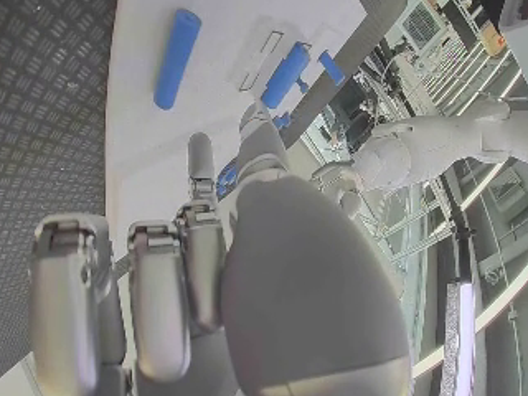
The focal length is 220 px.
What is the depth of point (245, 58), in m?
0.17
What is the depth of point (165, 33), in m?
0.11
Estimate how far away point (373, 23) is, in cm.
36.3
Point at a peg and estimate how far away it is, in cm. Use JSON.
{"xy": [177, 56], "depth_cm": 10.6}
